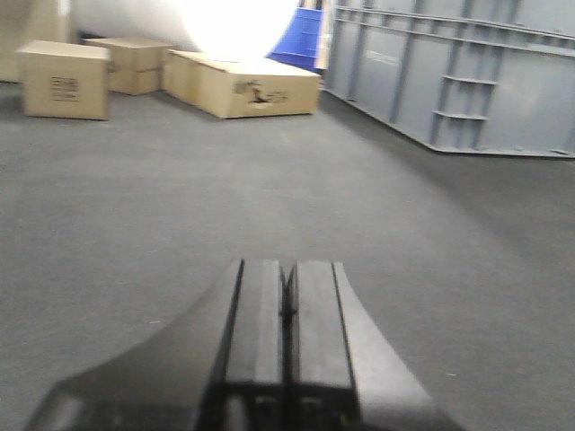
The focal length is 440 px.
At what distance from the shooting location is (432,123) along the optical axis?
0.797 metres

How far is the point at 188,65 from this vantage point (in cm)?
87.9

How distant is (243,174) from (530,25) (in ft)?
1.814

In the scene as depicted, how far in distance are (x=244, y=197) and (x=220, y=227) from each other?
0.268ft

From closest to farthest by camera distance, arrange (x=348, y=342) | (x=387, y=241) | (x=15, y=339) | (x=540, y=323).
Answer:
(x=348, y=342)
(x=15, y=339)
(x=540, y=323)
(x=387, y=241)

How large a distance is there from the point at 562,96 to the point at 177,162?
2.337 feet

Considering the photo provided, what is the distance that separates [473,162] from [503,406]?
0.576 metres

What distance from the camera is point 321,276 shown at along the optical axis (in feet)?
0.351

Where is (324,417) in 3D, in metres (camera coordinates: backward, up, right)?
(-0.070, -0.034, 0.008)

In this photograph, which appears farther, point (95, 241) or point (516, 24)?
point (516, 24)

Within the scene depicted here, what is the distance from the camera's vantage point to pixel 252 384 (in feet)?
0.237

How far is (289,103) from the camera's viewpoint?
917mm

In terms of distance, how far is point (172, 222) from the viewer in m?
0.441

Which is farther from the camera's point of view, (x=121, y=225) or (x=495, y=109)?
(x=495, y=109)

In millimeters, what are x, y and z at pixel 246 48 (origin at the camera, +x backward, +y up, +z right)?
(-1129, 376, -75)

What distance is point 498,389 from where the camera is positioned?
11.58 inches

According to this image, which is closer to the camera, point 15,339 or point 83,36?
point 15,339

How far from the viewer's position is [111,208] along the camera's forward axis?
0.450m

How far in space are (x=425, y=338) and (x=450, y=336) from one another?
0.023 meters

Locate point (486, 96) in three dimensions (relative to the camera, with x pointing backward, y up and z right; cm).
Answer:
(-77.6, 17.4, 36.5)

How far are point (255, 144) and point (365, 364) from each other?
2.140ft

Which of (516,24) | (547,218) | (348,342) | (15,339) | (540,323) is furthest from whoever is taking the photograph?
(516,24)

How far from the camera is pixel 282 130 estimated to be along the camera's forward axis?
81.5cm
